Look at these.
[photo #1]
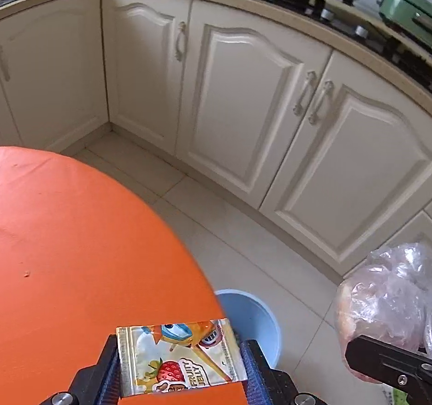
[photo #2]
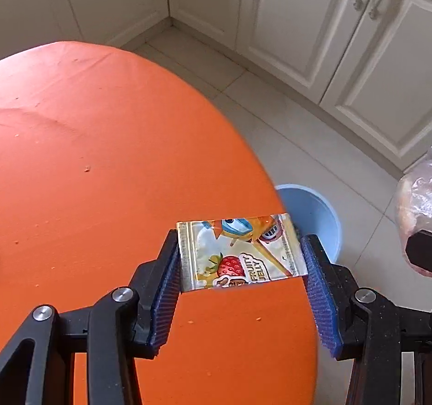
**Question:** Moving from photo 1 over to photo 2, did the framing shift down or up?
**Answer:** Down.

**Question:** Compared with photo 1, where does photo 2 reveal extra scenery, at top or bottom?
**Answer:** Bottom.

